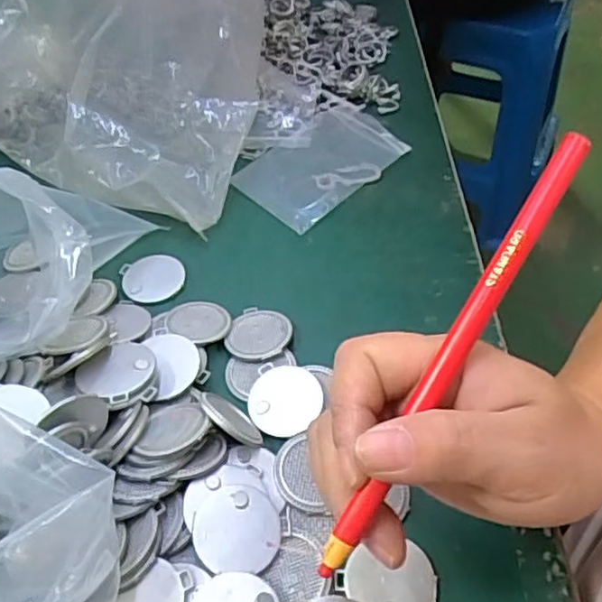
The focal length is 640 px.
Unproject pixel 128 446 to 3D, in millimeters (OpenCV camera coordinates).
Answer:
(-84, 71, 314)

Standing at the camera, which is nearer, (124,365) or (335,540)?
(335,540)

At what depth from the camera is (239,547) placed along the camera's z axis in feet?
0.960

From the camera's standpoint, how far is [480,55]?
3.652ft

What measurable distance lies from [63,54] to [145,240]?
190 mm

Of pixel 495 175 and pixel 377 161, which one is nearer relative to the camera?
pixel 377 161

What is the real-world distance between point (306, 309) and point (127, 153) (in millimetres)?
183

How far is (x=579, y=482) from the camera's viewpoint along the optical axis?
0.206 m

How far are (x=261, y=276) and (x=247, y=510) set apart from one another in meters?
0.169

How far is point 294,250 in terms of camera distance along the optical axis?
0.441 metres

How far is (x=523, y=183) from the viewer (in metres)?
1.314

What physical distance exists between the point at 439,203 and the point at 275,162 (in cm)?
13.0

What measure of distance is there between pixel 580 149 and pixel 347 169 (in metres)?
0.288

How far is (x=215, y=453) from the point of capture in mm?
320

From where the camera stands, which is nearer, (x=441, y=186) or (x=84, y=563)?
(x=84, y=563)

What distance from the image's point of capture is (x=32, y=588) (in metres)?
0.226

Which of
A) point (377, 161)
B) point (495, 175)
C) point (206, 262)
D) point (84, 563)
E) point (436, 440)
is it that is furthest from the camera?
point (495, 175)

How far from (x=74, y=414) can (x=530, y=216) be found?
22.4 centimetres

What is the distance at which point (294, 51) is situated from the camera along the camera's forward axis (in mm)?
590

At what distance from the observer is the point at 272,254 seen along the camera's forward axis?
44.1 cm

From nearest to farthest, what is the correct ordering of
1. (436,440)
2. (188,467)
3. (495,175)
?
(436,440), (188,467), (495,175)

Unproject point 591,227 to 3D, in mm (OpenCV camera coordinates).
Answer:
(666, -168, 1462)

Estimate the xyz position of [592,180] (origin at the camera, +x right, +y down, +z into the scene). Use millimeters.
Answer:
(701, -291, 1532)
